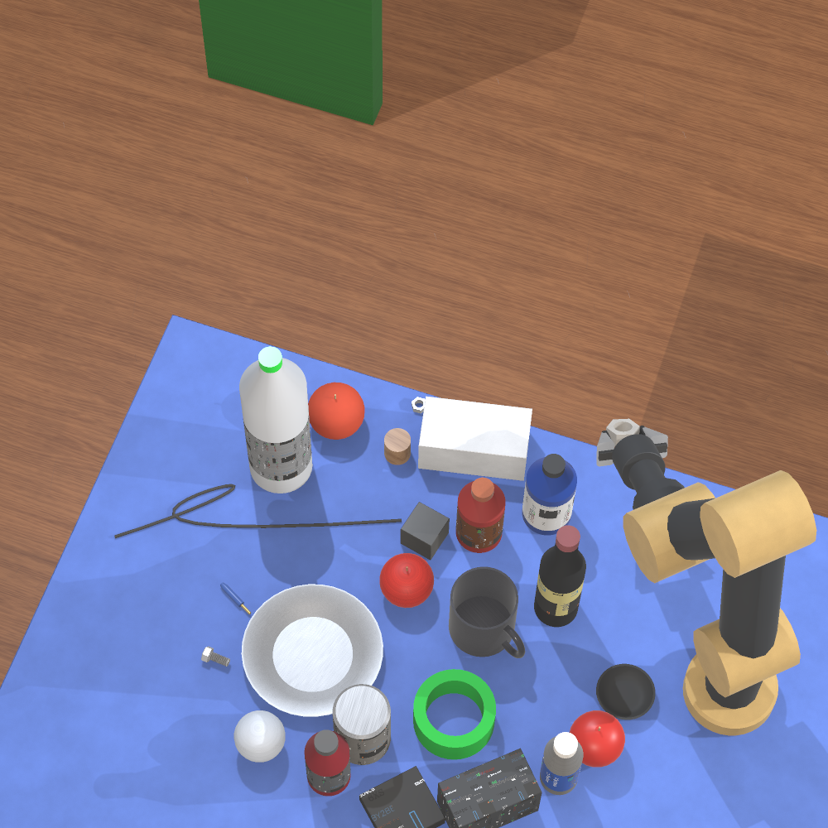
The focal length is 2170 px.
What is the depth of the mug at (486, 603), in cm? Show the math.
Real span ≈ 12.1 cm
Endpoints: (486, 567), (486, 656)
Span in pixels = 656 - 567 = 89 px
Depth = focal length · real span / span in pixels = 2170 · 12.1 / 89 = 295.0 cm
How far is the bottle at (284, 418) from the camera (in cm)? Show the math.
Real span ≈ 8.5 cm
Endpoints: (243, 422), (308, 417)
Span in pixels = √((308 - 243)² + (422 - 417)²) = 65 px
Depth = focal length · real span / span in pixels = 2170 · 8.5 / 65 = 283.8 cm
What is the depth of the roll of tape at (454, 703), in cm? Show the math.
Real span ≈ 11.6 cm
Endpoints: (454, 669), (454, 758)
Span in pixels = 758 - 669 = 89 px
Depth = focal length · real span / span in pixels = 2170 · 11.6 / 89 = 282.8 cm
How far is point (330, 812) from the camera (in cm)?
280.6
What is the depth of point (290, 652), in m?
2.904
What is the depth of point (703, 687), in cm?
285.3
